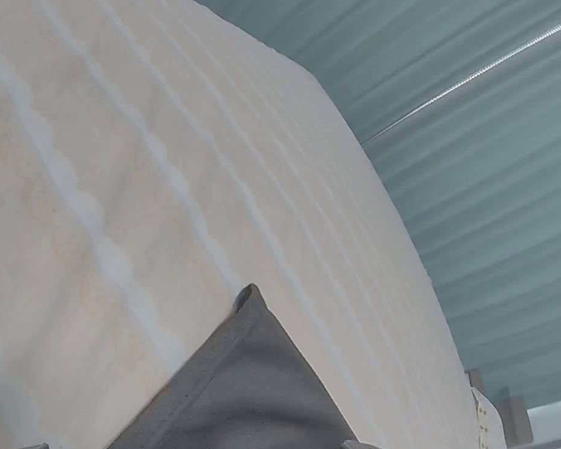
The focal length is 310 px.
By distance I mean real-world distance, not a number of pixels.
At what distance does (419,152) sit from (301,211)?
130.7 cm

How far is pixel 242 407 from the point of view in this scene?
153 millimetres

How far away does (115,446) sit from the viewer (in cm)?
9.3

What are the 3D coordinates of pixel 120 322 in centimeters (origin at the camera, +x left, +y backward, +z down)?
(7.2, -12.6, 4.3)

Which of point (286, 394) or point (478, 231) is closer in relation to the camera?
point (286, 394)

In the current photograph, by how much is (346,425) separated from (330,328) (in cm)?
9.0

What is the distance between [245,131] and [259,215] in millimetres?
122

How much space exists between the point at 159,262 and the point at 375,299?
36.6 cm

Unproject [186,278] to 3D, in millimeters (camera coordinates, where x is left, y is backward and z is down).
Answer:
(54, -175, 30)

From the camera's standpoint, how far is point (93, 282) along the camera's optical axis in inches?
4.90

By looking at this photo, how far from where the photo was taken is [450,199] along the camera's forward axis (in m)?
1.46

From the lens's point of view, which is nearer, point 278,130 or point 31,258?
point 31,258

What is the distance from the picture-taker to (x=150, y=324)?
0.14 meters

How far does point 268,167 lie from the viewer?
0.35 meters

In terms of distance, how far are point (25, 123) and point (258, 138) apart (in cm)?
26.6

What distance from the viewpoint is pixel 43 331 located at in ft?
0.31

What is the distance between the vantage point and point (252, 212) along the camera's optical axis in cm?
27.4

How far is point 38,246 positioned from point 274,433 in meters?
0.17

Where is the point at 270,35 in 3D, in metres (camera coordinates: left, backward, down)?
(0.010, -1.594, -0.984)

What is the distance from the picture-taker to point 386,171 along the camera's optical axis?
1542mm

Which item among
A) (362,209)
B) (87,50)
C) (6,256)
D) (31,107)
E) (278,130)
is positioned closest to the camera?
(6,256)

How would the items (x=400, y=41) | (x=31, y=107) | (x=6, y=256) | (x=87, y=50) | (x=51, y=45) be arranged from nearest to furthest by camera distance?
(x=6, y=256), (x=31, y=107), (x=51, y=45), (x=87, y=50), (x=400, y=41)
